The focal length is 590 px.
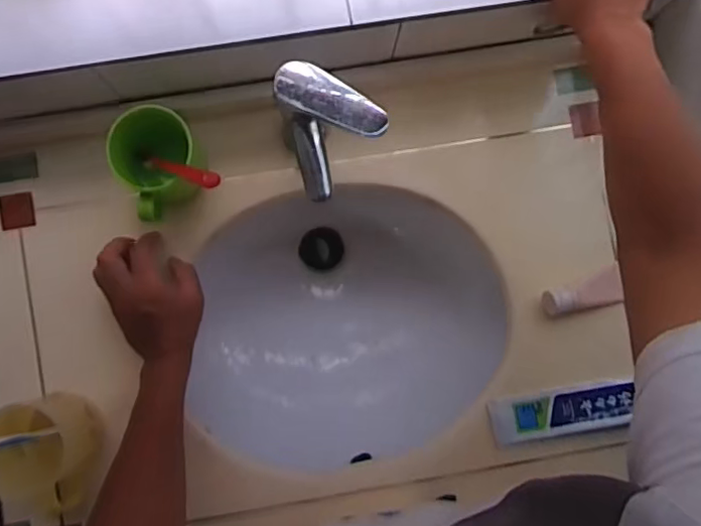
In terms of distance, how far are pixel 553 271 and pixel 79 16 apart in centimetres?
57.5

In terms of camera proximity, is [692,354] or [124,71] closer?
[692,354]

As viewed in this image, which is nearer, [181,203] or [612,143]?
[612,143]

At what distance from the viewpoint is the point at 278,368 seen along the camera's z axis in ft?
2.609

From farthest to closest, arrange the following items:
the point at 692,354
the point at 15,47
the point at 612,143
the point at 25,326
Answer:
the point at 25,326, the point at 15,47, the point at 612,143, the point at 692,354

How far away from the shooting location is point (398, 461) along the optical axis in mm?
696

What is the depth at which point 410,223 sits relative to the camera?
0.835m

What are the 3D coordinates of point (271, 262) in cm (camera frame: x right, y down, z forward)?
(-11.0, -0.1, 82.1)

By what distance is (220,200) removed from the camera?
691mm

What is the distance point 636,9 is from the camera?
53.1cm

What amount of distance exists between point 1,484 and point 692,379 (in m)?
0.664

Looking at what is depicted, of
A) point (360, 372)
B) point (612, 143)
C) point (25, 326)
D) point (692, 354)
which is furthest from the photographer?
point (360, 372)

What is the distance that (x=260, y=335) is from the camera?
2.627 ft

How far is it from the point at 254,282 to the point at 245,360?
10.5 cm

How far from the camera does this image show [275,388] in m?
0.788

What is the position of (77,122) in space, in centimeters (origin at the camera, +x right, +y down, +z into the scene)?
(-32.6, -16.7, 70.3)

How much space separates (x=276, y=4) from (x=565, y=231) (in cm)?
45.0

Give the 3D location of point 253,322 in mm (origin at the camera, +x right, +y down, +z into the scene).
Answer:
(-132, 81, 800)

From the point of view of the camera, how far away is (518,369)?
66.9 cm

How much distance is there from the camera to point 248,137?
2.291 feet

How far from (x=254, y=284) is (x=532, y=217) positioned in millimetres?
373

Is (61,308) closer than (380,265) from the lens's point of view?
Yes

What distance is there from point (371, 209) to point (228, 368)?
29.4 cm
